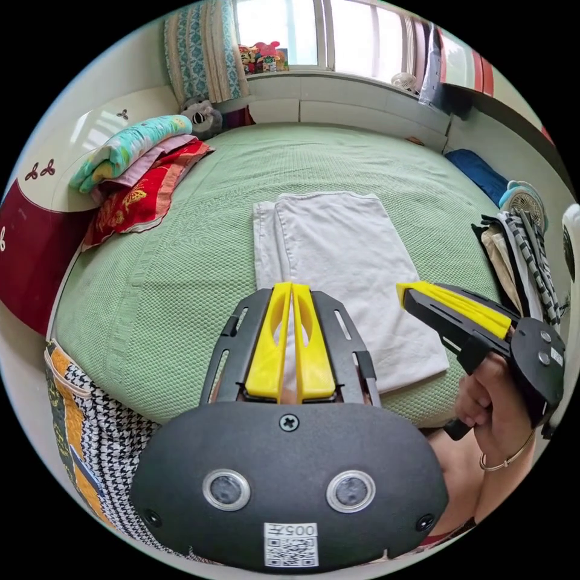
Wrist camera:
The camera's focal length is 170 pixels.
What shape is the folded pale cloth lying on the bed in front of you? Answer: Roughly rectangular
Tell me the distance from the viewpoint to the green bedspread located at (181, 241). In inches, please. Number only. Answer: 11.9
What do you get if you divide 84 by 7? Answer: Dividing 84 by 7 gives 12.
how far is the point at (173, 258) from the spot located at (338, 266) in real life
In inches, please. Number only. Answer: 12.1
What's the distance from my viewpoint to the spot located at (338, 266)? In inches, please. Number only. Answer: 9.9
From the green bedspread located at (181, 241), how far is the point at (296, 257)? In inches, please. Number only. Answer: 9.7
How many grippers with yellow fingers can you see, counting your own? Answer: There are two grippers with yellow fingers.
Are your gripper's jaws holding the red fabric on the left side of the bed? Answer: No, they aren't.
